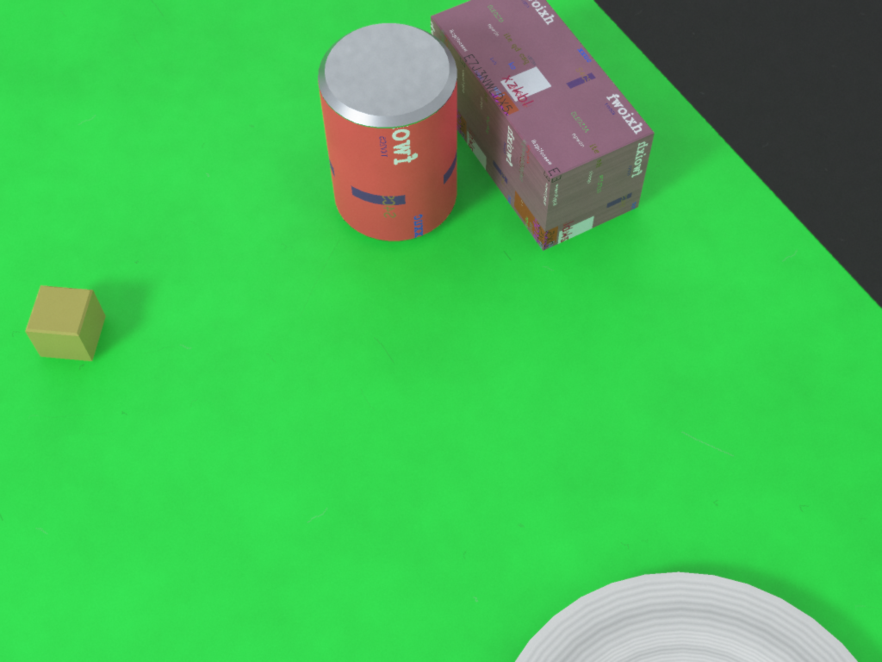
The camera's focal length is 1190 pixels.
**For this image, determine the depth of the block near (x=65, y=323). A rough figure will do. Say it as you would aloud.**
sixty-four centimetres

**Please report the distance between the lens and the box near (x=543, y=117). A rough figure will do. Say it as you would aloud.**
sixty-six centimetres

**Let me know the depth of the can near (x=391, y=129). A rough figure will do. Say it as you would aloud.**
sixty-one centimetres

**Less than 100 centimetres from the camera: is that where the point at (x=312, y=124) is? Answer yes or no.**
yes

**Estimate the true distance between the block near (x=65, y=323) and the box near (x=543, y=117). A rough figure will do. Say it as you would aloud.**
twenty-nine centimetres

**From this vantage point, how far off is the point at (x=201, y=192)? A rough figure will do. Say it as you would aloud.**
seventy-two centimetres

